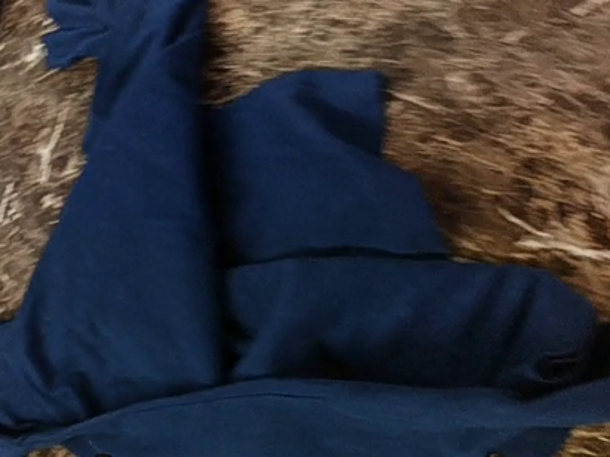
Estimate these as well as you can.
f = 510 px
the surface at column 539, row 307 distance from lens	0.19 metres
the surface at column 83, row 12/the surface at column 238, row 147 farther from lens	the surface at column 83, row 12
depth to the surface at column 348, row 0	0.27 metres
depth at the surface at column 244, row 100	0.28 metres
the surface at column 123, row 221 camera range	0.27 metres
